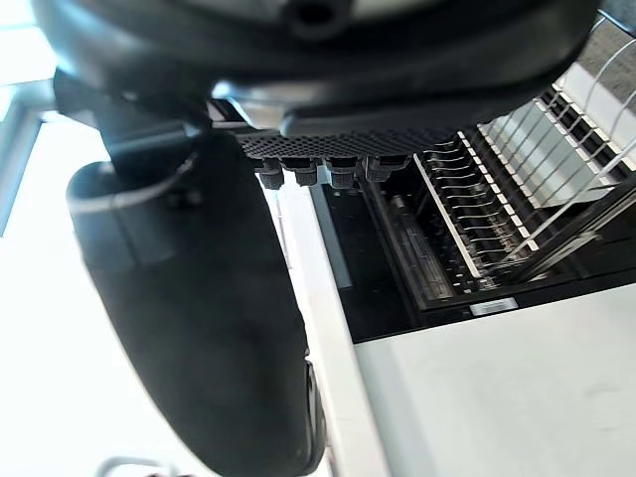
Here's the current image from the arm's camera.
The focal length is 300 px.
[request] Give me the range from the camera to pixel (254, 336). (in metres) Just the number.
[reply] 0.062
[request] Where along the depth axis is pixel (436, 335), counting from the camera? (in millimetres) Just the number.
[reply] 374
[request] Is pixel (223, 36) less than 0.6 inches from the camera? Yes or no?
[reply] no
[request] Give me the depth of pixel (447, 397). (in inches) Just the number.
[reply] 13.3
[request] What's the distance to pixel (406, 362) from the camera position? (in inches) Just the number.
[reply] 13.9
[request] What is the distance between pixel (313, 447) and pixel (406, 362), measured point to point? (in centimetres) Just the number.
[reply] 30.1
